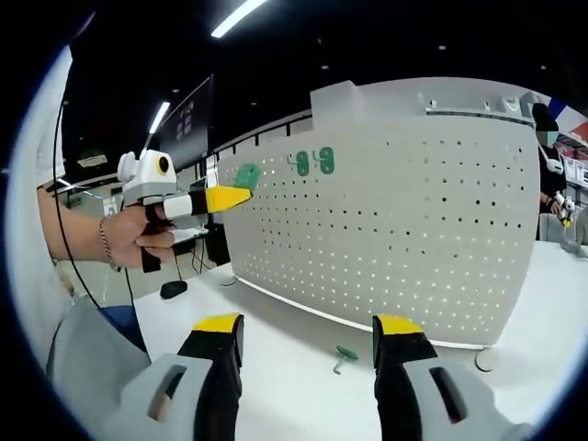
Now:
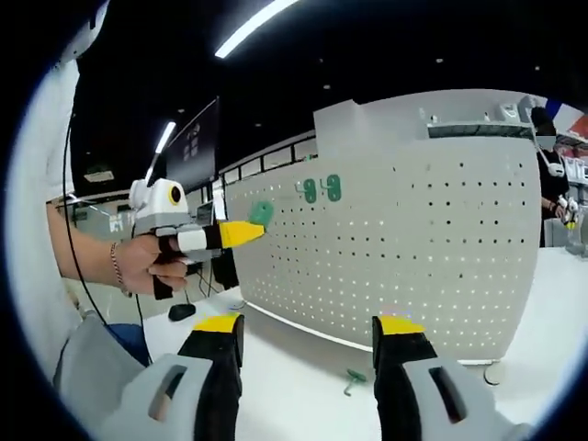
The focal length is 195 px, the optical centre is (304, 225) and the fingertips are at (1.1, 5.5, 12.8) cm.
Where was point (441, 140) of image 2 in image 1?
[439, 117]
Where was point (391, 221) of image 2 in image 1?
[385, 196]
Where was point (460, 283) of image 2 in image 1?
[455, 262]
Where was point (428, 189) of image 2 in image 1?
[424, 166]
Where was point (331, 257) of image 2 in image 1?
[322, 231]
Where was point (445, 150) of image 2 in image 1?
[442, 127]
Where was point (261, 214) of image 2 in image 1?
[247, 178]
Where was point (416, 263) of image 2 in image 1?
[410, 239]
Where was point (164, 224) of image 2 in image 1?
[152, 194]
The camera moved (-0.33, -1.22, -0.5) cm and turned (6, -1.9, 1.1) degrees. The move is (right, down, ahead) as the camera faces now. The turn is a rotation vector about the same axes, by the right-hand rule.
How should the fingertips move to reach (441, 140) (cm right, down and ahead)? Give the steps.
In image 1: (439, 117)
Lens distortion: too large to triangulate
Estimated depth ≈ 20.1 cm
Right of the camera ≈ 18.9 cm
Down from the camera ≈ -11.9 cm
From the fingertips = (right, down, depth) − fingertips = (18.9, -11.9, 20.1) − (1.1, 5.5, 12.8) = (17.8, -17.4, 7.3) cm
Is that point where the fingertips would close? no
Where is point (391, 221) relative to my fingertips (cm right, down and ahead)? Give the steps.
In image 1: (385, 196)
Lens distortion: small
Corrected for the turn = (385, 196) rotated by (-6, 1.9, -1.1) degrees = (391, 215)
Parallax in y = 215 − 221 = -6 px, too small to triangulate
Estimated depth ≈ 27.0 cm
Right of the camera ≈ 13.0 cm
Down from the camera ≈ -0.6 cm
From the fingertips = (right, down, depth) − fingertips = (13.0, -0.6, 27.0) − (1.1, 5.5, 12.8) = (11.9, -6.1, 14.2) cm
Is that point where the fingertips would close? no
